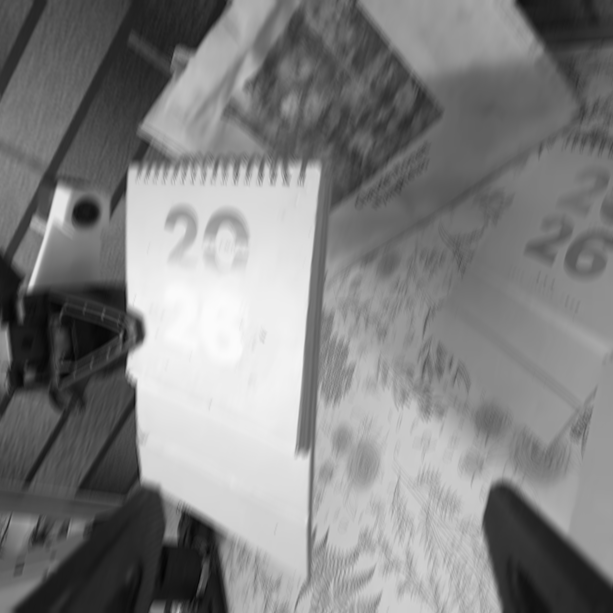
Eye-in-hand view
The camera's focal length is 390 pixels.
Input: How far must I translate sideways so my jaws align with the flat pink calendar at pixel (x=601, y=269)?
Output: 21.1 centimeters to the right.
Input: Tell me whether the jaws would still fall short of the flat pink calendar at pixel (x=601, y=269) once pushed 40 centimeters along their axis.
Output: No.
